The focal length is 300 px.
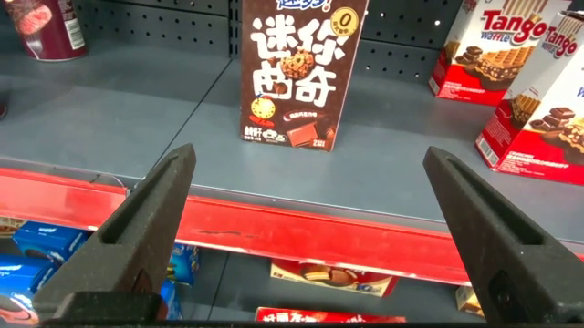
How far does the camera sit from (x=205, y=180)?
0.792 feet

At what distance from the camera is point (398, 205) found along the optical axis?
9.52 inches

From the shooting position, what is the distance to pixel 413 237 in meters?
0.229

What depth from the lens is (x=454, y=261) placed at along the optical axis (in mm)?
234

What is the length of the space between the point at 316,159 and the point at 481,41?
280mm

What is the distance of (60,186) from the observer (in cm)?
23.3

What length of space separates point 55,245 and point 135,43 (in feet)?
1.207

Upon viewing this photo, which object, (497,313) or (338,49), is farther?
(338,49)

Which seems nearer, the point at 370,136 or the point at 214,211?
the point at 214,211

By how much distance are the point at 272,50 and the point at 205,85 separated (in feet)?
0.556

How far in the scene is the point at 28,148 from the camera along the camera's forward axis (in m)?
0.252

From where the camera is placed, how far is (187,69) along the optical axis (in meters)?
0.413

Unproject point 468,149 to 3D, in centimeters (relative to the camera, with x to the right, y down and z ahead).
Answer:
(19.2, -1.5, 32.2)

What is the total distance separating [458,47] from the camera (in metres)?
0.383

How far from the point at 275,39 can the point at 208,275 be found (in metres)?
0.533

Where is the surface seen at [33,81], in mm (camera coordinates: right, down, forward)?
(-296, -95, 344)

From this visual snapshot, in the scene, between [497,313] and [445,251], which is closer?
[497,313]
